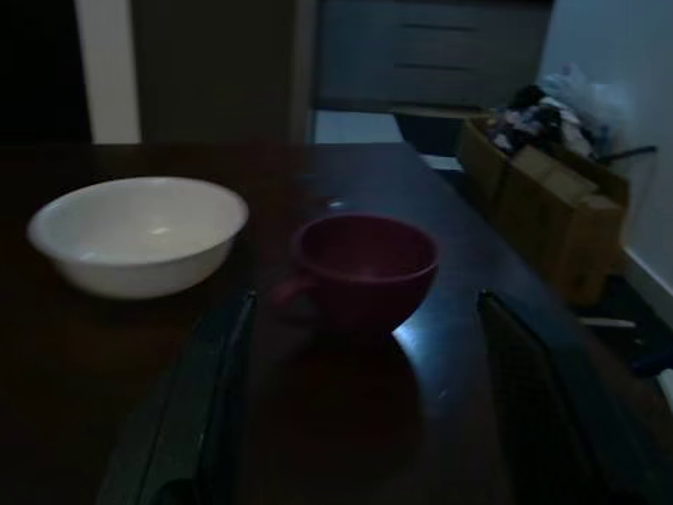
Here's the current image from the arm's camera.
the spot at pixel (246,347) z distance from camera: 9.5 cm.
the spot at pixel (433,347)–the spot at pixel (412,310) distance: 3.1 cm.
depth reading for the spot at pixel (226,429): 7.9 cm.
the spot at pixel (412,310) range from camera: 37.9 cm.
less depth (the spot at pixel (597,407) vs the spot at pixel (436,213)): The spot at pixel (597,407).
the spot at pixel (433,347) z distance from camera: 38.9 cm.
